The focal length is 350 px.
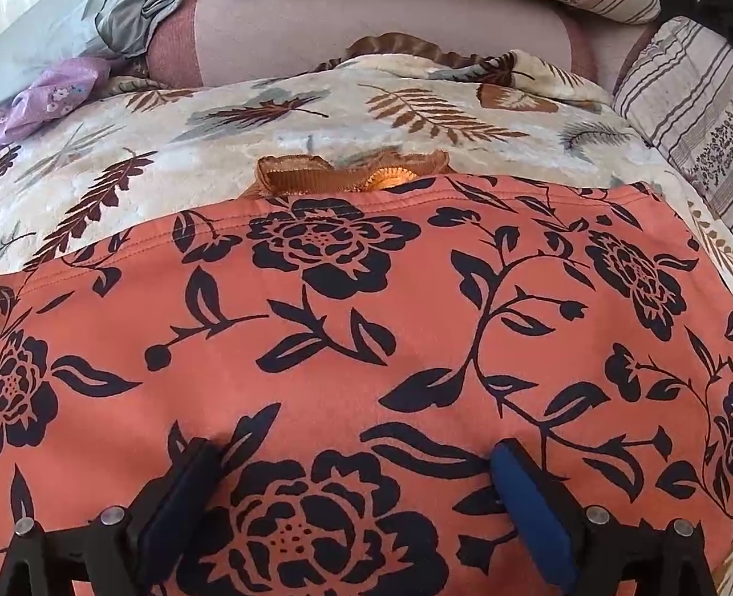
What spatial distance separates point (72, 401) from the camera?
0.316 ft

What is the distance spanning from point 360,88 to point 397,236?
0.952 ft

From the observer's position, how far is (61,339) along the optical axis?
114 millimetres

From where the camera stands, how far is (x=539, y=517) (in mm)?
68

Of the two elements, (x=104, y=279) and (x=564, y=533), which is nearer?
(x=564, y=533)

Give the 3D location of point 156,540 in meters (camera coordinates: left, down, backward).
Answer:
(0.048, 0.054, -0.055)

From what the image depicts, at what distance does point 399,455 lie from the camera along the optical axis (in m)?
0.096

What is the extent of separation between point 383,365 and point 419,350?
14 millimetres

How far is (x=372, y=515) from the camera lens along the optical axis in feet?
0.273

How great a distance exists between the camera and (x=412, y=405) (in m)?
0.107

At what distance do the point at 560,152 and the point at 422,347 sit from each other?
298 mm

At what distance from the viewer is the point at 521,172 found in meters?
0.253

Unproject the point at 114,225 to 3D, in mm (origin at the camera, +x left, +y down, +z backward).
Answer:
(175, -58, -197)

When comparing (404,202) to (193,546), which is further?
(404,202)

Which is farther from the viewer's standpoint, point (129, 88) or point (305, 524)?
point (129, 88)

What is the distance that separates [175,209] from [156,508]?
19.5 cm

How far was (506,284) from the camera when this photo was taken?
0.142 m
